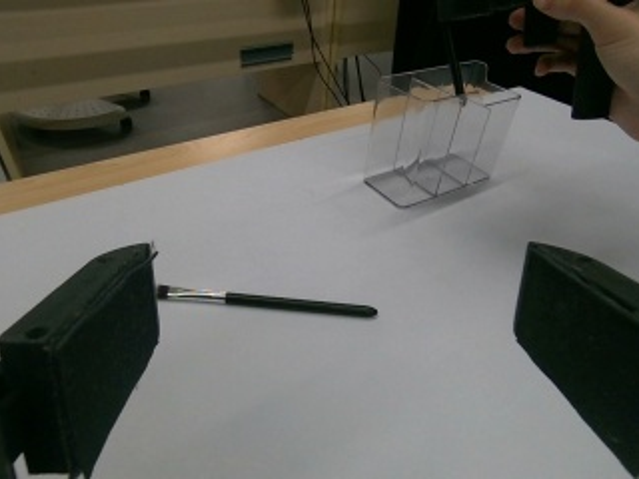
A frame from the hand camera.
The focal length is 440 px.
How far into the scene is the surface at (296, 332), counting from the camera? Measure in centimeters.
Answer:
28.0
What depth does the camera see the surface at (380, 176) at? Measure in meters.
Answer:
0.411
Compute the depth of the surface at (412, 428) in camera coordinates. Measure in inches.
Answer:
9.3
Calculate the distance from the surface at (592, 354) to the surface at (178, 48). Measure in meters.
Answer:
1.532
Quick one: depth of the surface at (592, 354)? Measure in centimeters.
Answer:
7.7
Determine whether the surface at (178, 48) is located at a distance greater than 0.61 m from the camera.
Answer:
Yes
